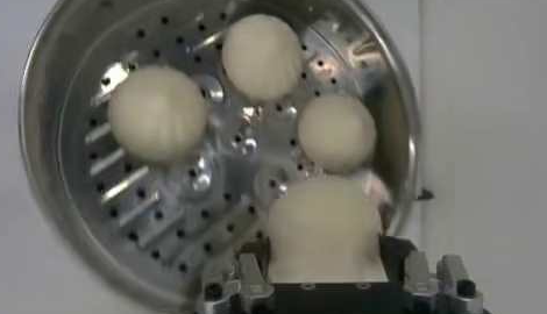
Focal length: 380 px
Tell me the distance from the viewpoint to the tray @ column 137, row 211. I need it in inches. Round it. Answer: 12 inches.
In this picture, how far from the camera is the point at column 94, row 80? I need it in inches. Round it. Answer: 13 inches.
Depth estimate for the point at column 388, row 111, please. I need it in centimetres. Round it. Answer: 35 centimetres.
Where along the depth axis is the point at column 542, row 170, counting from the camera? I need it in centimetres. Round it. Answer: 62 centimetres.
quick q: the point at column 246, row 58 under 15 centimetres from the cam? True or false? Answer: False.
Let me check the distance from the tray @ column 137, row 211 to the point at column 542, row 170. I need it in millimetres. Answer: 654 millimetres.
